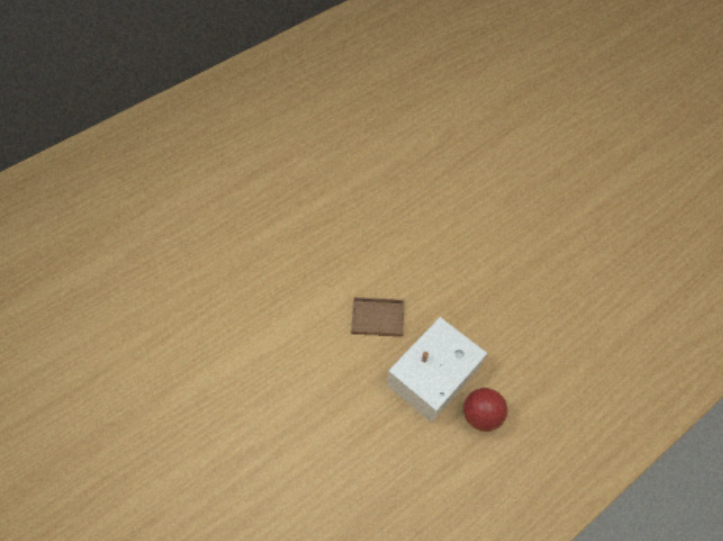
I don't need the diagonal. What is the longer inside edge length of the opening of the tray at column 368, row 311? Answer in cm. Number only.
7.2
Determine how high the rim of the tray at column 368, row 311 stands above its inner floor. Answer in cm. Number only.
0.9
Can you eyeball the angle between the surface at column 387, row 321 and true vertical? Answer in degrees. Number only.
90
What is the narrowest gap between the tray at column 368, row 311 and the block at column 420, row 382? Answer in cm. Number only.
3.1
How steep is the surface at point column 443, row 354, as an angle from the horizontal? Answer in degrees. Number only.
0
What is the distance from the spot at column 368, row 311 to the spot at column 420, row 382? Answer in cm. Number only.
15.5
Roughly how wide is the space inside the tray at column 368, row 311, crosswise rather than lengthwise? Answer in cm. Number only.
5.2
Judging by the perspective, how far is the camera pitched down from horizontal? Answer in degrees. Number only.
58
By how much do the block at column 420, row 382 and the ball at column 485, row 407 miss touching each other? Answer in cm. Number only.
1.5
